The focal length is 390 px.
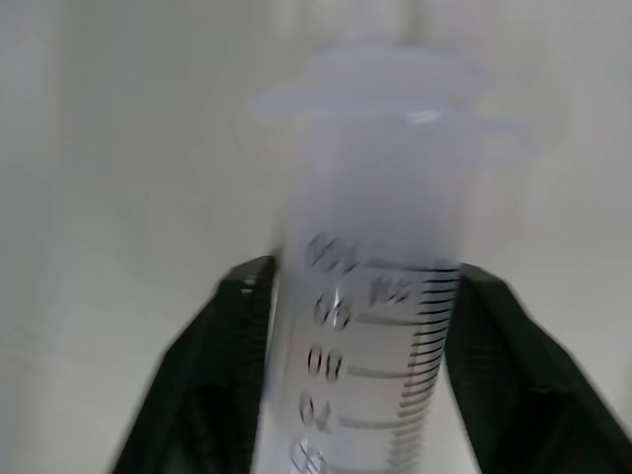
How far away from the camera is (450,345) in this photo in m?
0.083

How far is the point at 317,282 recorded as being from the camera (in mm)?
79

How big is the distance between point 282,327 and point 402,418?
0.031 m

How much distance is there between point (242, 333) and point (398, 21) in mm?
81

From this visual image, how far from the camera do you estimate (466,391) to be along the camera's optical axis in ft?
0.248

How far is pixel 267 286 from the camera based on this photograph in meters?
0.087

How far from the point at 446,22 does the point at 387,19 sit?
0.047 ft

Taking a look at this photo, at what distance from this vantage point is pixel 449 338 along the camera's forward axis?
84mm

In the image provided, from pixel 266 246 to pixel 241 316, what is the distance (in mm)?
26

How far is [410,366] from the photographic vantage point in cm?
7.9

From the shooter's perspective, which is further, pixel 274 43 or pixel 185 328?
pixel 274 43

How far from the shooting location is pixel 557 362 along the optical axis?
64mm

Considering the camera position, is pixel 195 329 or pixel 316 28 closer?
pixel 195 329

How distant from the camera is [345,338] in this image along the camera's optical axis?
0.077 metres

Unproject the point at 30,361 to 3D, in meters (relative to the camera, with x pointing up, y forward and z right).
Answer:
(-0.035, 0.111, -0.082)

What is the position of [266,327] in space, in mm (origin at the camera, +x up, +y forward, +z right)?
(-19, 86, -11)

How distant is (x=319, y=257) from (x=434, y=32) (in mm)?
62

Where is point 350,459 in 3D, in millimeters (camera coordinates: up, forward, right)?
(-46, 80, 7)

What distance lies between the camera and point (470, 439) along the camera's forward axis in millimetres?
74
